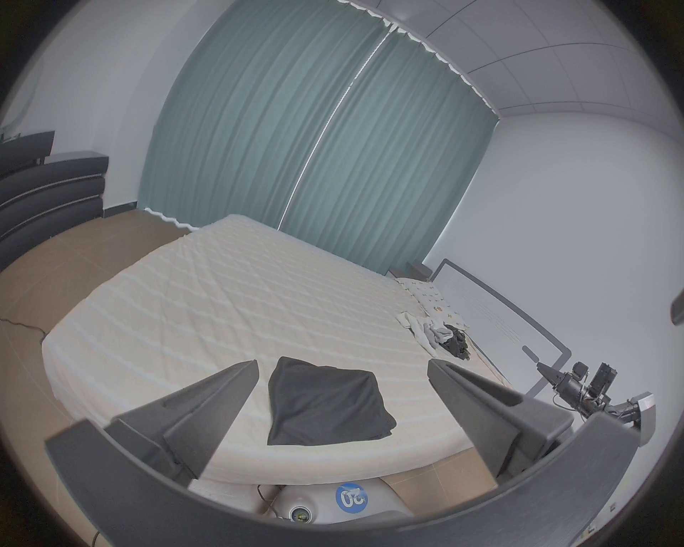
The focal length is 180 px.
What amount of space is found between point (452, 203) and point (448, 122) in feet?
3.064

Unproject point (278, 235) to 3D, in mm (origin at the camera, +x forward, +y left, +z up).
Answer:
(1334, 468, 290)

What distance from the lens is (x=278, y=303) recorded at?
0.659m

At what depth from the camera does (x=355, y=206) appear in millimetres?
1765

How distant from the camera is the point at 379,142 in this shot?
1511 mm

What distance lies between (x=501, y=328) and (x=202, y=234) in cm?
199.2

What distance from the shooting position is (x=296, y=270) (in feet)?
3.167

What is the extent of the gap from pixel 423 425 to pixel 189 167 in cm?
237.2

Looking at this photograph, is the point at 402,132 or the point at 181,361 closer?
the point at 181,361

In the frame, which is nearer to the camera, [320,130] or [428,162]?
[320,130]

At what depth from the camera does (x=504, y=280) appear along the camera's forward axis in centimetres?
118.5

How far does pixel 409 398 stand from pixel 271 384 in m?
0.452

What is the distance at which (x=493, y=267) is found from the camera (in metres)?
1.308

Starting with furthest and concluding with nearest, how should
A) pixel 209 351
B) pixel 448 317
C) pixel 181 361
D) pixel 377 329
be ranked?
pixel 448 317 → pixel 377 329 → pixel 209 351 → pixel 181 361

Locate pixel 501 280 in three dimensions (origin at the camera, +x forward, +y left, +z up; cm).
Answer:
(121.2, -130.3, -5.7)

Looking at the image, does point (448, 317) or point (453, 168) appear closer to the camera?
point (448, 317)

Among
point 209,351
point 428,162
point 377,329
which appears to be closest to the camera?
point 209,351

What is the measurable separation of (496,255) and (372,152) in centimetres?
146.8

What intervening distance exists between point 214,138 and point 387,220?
186.8 cm

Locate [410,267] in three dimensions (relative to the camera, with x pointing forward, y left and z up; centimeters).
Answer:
(219.0, -85.1, 7.6)

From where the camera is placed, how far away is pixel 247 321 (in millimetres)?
507

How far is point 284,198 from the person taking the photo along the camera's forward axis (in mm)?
1606

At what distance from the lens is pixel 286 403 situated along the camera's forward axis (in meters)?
0.334
